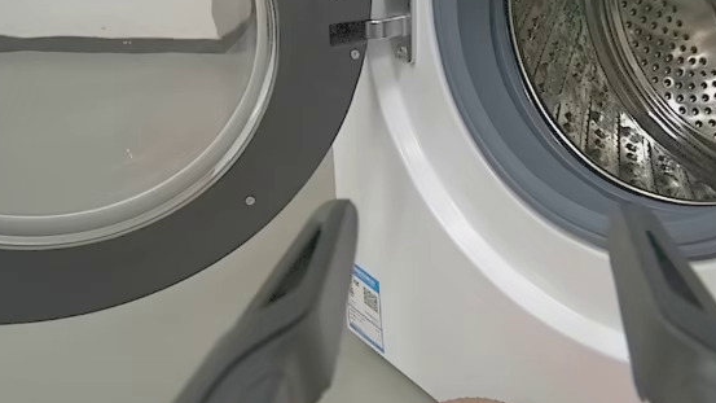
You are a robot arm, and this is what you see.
[request] If you measured straight from the drum at [685, 13] to the surface at [474, 231] with a ruler, what would you get? Answer in a sentence.
[reply] Measured in 3D, the distance from the drum at [685, 13] to the surface at [474, 231] is 38.5 centimeters.
[request] When you look at this photo, can you tell me which of the two, the surface at [412, 259] or the surface at [159, 394], is positioned farther away from the camera that took it? Answer in a sentence.
[reply] Seen from the camera, of the surface at [412, 259] and the surface at [159, 394] the further one is the surface at [159, 394].
[request] What depth does the camera see the drum at [685, 13] at? Answer in a sentence.
[reply] The camera sees the drum at [685, 13] at a depth of 68.0 centimeters.
